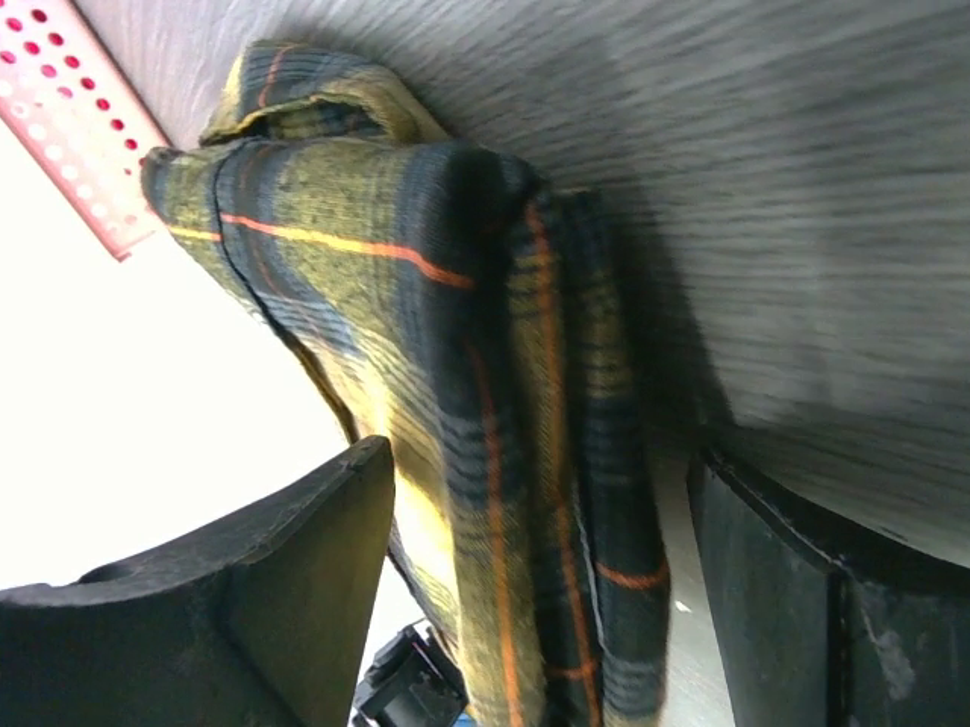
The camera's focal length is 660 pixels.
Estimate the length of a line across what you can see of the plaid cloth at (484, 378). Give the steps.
True size ≈ 18.0 cm
Endpoints: (272, 42), (664, 663)
Apparent size = √((664 - 272)² + (663 - 42)²) = 734 px
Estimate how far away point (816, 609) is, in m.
0.08
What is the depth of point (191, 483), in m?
0.74
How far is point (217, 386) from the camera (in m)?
0.74
